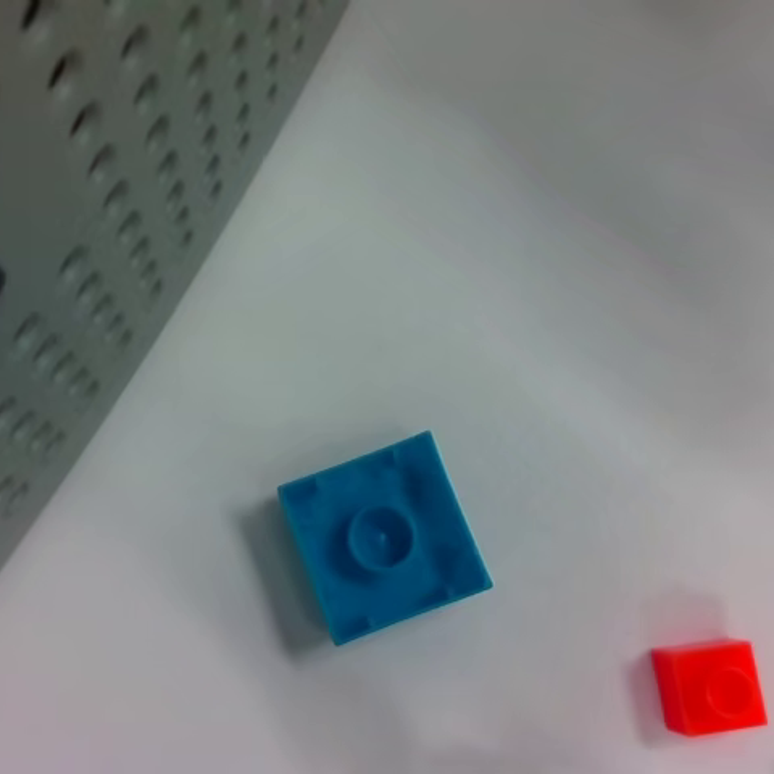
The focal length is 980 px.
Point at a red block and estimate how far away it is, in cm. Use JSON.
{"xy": [710, 692], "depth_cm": 18.3}
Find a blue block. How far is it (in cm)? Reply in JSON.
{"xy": [384, 539], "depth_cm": 19.0}
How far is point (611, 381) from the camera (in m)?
0.202
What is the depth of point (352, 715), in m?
0.190
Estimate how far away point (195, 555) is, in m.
0.196
